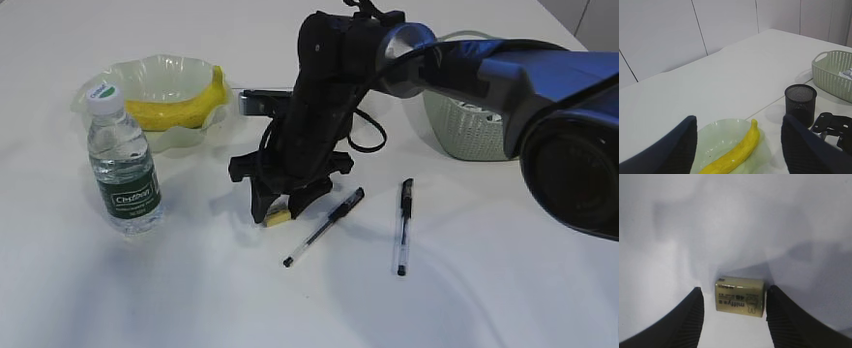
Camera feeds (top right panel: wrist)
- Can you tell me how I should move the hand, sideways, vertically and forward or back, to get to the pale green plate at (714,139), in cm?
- Looks like 6.6 centimetres to the left, 26.6 centimetres down and 31.4 centimetres forward.
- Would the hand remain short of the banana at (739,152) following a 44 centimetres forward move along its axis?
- no
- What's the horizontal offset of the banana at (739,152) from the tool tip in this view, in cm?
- 0.5 centimetres to the right, roughly.
